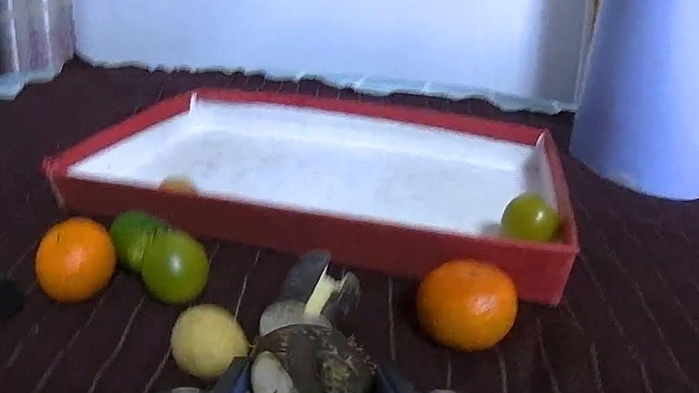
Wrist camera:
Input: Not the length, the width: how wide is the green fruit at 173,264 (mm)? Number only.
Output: 33
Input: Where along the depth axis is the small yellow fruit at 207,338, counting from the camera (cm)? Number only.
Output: 18.9
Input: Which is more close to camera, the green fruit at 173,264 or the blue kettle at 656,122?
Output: green fruit
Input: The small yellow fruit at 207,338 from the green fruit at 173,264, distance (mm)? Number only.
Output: 52
